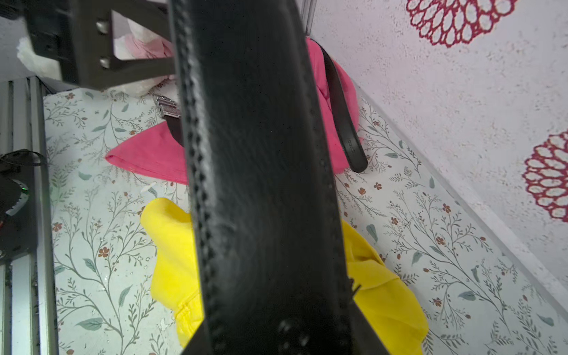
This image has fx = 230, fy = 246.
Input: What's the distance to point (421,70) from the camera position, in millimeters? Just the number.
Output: 511
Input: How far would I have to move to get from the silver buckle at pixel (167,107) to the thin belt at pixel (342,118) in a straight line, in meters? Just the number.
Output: 0.375
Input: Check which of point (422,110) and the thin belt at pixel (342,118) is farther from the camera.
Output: point (422,110)
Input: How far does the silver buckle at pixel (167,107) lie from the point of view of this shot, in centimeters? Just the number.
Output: 50.2
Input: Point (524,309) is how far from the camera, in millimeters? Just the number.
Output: 394
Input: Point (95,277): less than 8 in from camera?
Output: no
